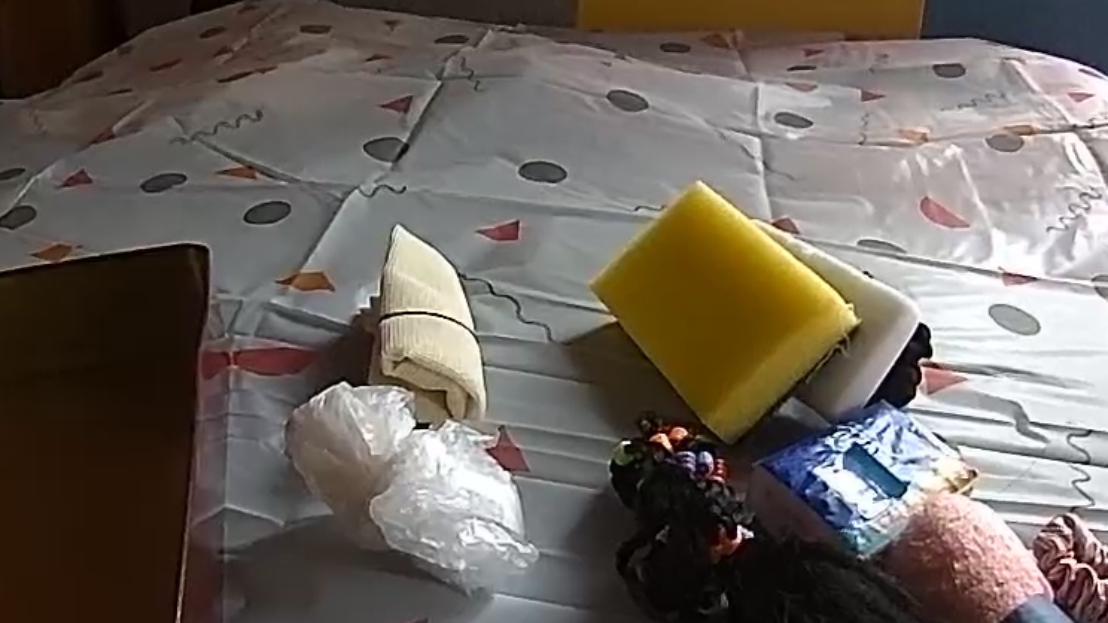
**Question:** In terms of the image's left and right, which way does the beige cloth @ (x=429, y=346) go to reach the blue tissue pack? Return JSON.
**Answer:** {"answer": "right"}

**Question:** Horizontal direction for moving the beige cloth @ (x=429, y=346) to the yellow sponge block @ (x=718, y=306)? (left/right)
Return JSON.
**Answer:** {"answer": "right"}

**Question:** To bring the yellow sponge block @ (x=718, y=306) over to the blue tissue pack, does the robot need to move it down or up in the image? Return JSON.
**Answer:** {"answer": "down"}

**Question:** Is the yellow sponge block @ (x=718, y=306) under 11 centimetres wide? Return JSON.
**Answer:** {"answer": true}

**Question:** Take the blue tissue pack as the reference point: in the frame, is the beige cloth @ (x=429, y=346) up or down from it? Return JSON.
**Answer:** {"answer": "up"}

